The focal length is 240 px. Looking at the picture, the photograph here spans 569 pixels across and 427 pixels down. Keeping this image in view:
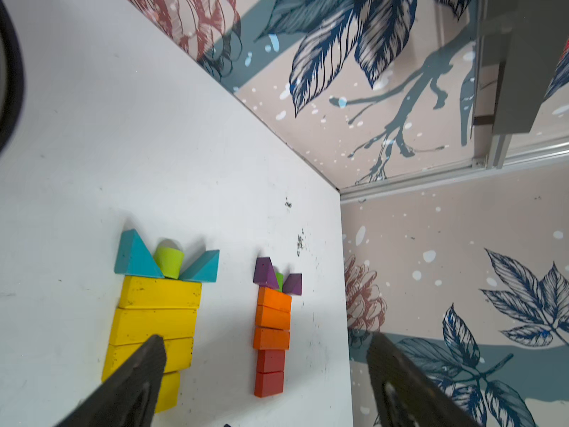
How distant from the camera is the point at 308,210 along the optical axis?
63.9cm

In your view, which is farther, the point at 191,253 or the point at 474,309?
the point at 474,309

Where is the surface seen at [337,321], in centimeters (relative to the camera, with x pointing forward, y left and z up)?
(68.6, -14.3, -28.0)

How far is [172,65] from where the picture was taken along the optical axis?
13.03 inches

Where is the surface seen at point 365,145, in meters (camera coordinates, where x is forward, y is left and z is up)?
(0.662, -0.215, 0.172)

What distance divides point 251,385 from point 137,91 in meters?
0.423

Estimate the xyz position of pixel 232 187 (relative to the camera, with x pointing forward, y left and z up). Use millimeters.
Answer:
(401, 91, 42)

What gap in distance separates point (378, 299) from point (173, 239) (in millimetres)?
673

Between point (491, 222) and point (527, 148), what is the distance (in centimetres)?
19.3

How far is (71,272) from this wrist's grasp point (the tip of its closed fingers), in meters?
0.215

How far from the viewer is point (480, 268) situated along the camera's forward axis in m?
0.649

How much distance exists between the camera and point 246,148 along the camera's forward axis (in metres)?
0.451

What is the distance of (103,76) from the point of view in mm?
248

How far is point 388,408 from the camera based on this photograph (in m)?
0.086

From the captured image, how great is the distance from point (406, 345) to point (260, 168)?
61.1cm

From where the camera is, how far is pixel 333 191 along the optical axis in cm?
81.8

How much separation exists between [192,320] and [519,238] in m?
0.758

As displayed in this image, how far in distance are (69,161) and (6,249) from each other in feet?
0.281

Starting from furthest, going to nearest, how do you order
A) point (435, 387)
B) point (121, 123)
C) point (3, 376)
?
point (121, 123) → point (3, 376) → point (435, 387)

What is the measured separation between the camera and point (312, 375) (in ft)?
1.745

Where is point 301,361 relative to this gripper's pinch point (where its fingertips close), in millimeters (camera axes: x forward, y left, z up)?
(408, -40, -236)

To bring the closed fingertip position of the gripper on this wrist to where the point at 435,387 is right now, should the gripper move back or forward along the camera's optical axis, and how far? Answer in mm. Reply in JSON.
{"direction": "back", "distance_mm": 24}

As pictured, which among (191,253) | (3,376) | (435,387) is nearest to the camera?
(435,387)

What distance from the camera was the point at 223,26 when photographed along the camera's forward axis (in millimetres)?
358

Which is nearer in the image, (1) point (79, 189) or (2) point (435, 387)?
(2) point (435, 387)

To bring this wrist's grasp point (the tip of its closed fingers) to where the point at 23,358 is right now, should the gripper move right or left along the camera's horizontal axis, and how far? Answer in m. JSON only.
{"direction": "left", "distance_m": 0.195}

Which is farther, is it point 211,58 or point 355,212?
point 355,212
